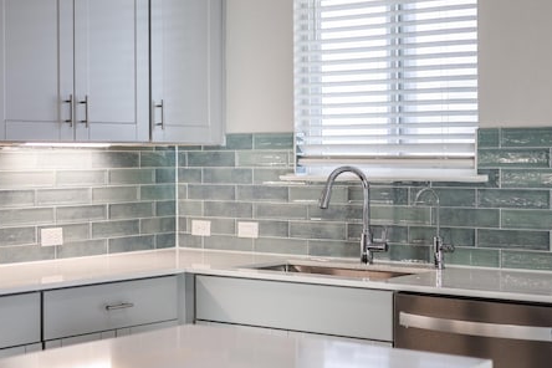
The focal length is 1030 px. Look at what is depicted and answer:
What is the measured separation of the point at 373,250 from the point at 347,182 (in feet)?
1.15

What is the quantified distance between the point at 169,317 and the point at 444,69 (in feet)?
4.80

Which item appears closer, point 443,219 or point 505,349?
point 505,349

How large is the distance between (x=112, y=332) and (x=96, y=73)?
1020 millimetres

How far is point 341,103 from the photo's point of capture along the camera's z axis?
441cm

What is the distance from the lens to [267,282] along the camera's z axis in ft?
12.6

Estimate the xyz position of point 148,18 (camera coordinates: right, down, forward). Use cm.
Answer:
(-53, -69, 426)

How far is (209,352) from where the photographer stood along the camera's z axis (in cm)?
230

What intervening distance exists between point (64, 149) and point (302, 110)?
105 centimetres

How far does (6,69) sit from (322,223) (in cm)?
151

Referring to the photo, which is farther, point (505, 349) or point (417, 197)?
point (417, 197)

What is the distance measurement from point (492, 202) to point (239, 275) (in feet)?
3.31

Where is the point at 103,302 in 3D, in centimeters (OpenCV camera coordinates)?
(-62, 43, 373)

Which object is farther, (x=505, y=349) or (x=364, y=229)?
(x=364, y=229)

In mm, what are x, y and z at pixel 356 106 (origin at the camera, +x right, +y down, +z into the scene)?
(341, -331, 4389)

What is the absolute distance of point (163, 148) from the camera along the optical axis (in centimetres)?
489

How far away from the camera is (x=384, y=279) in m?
4.06

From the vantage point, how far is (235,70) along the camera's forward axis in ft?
15.4

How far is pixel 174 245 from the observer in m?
4.96

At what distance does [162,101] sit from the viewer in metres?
4.34

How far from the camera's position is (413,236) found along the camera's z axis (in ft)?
13.7
